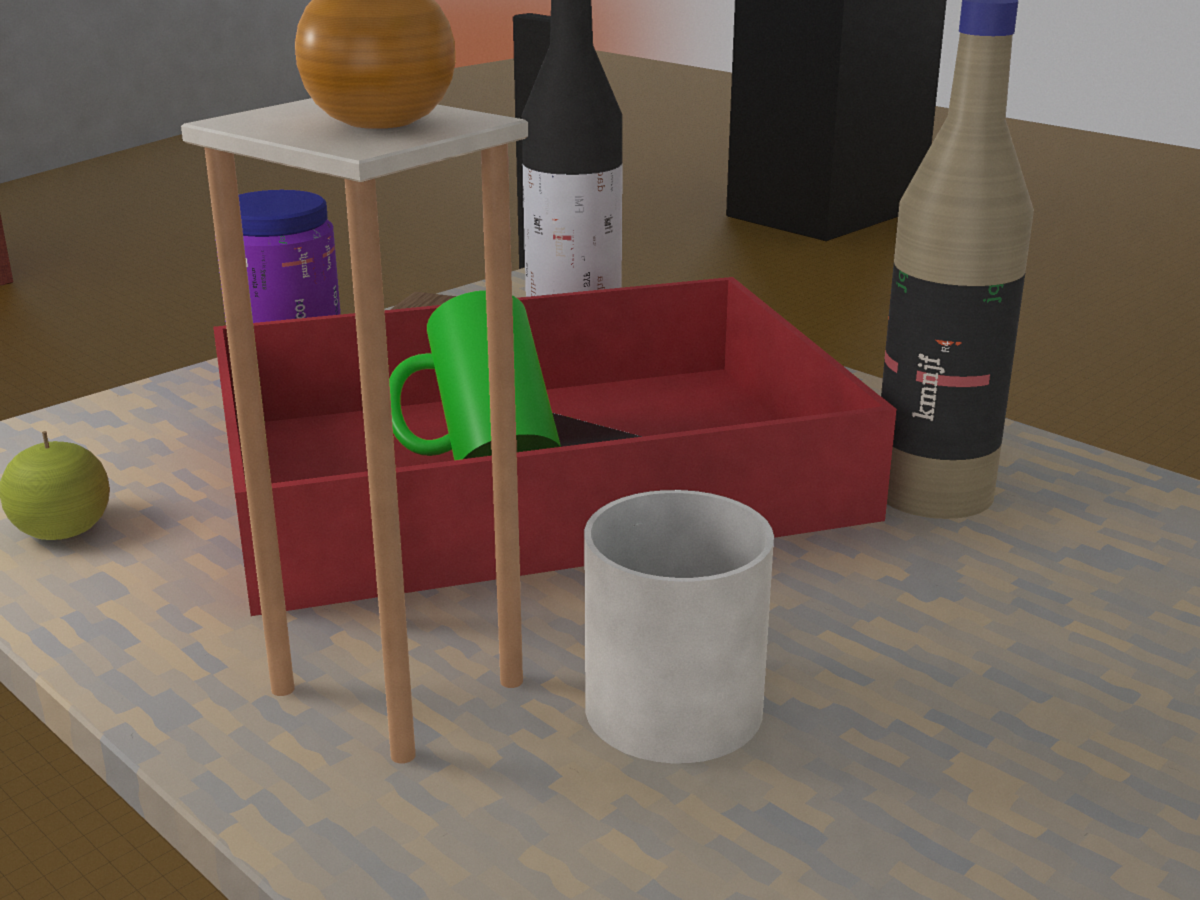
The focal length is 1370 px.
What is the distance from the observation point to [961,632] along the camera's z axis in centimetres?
72.8

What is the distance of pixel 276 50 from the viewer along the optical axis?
18.116 ft

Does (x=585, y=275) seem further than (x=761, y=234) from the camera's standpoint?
No

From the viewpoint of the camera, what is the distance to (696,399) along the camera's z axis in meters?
1.004

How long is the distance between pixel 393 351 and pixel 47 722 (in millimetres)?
371

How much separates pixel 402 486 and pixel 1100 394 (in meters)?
2.451

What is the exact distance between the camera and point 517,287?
1.246 meters

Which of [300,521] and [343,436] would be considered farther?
[343,436]

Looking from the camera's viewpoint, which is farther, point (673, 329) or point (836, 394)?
point (673, 329)

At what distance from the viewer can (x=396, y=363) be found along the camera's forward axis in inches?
38.52

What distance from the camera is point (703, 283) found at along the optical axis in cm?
102.3

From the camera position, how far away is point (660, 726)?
2.037ft

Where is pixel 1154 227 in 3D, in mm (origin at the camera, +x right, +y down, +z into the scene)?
(1629, -654, 4027)

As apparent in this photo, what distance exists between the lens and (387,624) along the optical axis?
59.7 cm

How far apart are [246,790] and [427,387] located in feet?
1.413

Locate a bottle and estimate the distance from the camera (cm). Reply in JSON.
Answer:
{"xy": [959, 286], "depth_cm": 78.0}

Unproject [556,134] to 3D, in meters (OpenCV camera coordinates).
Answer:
(-0.032, -0.230, 1.001)

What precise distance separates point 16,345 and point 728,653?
291.6cm
